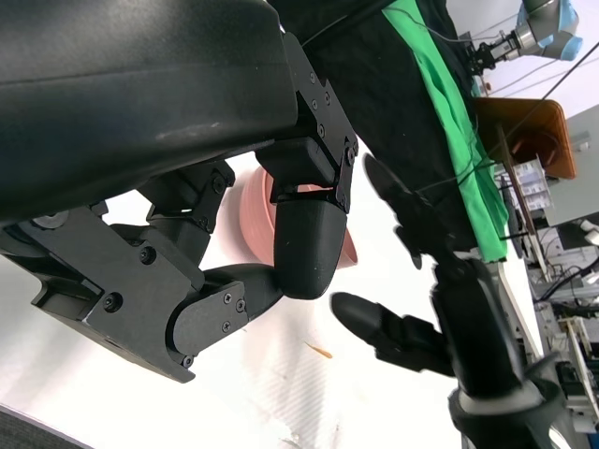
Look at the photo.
the point at 91,428 camera depth:
0.199 m
range to the point at 237,400:
0.280 m
the point at 482,95 distance from viewpoint:
1.430 m
the point at 220,382 z distance from camera:
0.273 m
